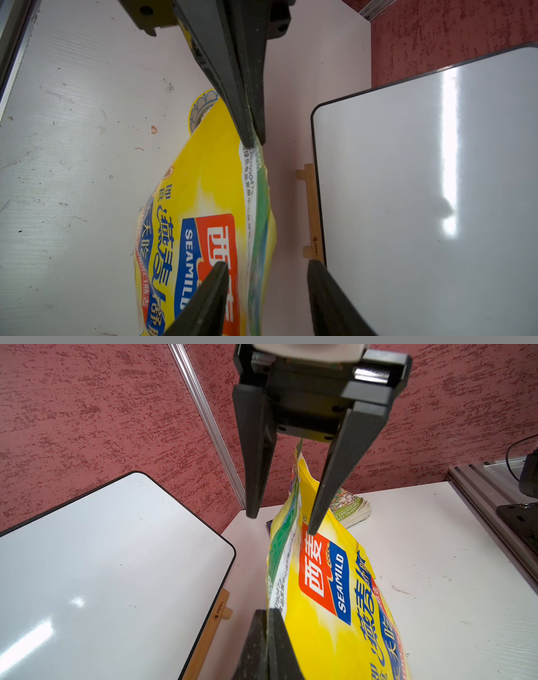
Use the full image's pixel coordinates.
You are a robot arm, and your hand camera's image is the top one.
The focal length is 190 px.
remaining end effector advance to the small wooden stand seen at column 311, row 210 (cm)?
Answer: Approx. 22.9 cm.
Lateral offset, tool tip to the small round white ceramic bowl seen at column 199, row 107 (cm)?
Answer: 11.1 cm left.
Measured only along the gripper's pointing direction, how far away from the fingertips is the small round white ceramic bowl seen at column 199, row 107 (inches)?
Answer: Approx. 9.9 in.
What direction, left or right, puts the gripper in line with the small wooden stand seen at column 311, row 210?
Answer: Right.
